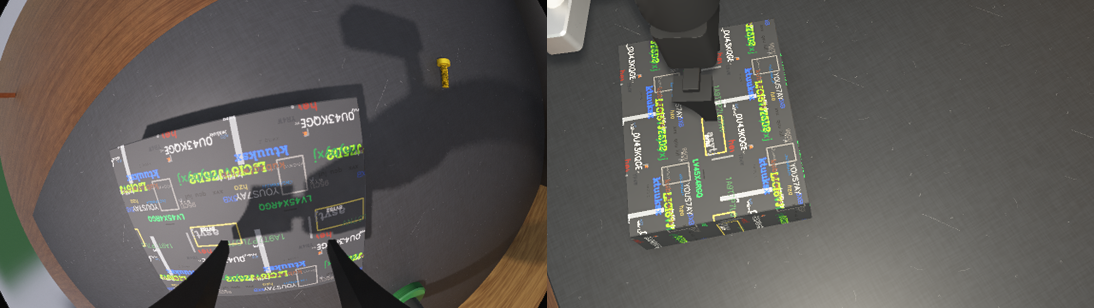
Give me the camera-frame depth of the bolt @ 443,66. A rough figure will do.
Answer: 0.15 m.
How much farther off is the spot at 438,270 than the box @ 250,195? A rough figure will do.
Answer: 0.09 m.
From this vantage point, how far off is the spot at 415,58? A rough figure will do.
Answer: 0.16 m.
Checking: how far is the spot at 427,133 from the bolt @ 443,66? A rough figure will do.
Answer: 0.09 m.
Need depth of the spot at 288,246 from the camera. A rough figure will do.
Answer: 0.14 m.
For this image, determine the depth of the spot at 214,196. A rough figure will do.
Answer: 0.13 m.
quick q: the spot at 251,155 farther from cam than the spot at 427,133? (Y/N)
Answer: N.
